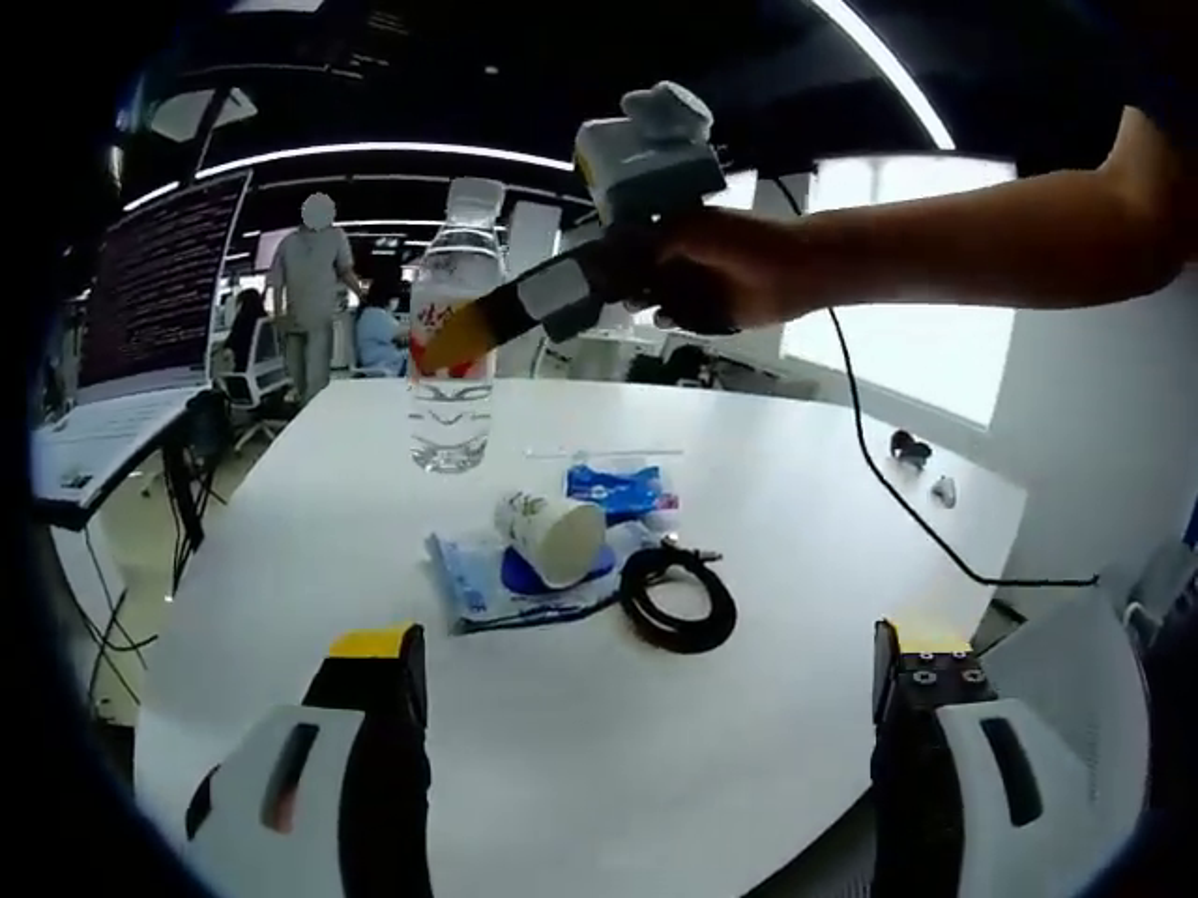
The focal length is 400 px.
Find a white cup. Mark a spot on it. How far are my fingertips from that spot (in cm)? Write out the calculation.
Where the fingertips would meet: pixel (628, 613), depth ≈ 12.4 cm
White cup: pixel (558, 532), depth ≈ 29.7 cm
Ahead = object depth - fingertip depth = 29.7 - 12.4 = 17.3 cm
Right of the fingertips ≈ -5.7 cm
Down from the fingertips ≈ 0.4 cm
Straight-line distance = √(ahead² + right² + down²) = √(17.3² + (-5.7)² + 0.4²) = 18.2 cm
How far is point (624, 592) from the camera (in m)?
0.317
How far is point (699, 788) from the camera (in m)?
0.168
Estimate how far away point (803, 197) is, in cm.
254.6
